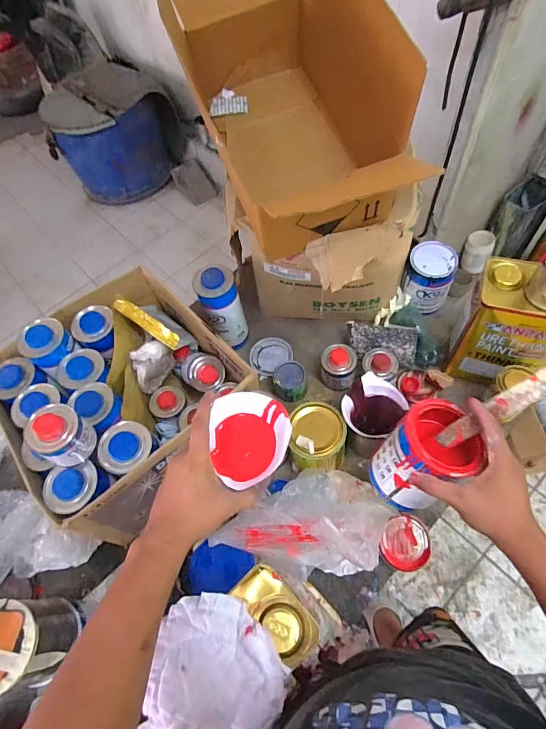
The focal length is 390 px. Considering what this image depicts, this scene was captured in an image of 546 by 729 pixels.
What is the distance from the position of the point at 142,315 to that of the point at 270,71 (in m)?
0.630

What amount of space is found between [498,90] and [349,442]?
95.0 centimetres

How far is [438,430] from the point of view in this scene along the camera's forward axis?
50.6 cm

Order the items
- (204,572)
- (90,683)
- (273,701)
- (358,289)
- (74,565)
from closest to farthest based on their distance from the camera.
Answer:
1. (90,683)
2. (273,701)
3. (204,572)
4. (74,565)
5. (358,289)

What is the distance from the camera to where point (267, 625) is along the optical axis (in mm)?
429

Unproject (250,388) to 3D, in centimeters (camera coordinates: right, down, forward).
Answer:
(-3.8, 4.1, 66.0)

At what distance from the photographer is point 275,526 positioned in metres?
0.602

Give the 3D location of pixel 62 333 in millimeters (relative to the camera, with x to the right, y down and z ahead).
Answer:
(-390, -57, 729)

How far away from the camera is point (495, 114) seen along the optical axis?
3.435ft

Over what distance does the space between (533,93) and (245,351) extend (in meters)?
1.130

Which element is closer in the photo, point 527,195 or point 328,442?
point 328,442

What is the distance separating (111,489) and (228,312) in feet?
1.371

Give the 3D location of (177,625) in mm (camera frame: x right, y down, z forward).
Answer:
(-107, 293, 430)

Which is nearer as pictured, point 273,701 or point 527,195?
point 273,701

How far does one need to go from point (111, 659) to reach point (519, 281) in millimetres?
734

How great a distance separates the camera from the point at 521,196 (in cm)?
153.7

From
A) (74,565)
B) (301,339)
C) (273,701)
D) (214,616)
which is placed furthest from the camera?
(301,339)

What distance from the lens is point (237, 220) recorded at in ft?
2.502

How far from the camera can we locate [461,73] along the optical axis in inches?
37.34

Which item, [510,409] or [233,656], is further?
[510,409]

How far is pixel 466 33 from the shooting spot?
2.925ft

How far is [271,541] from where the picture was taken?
60.2 centimetres

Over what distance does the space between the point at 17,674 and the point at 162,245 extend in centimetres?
224.1
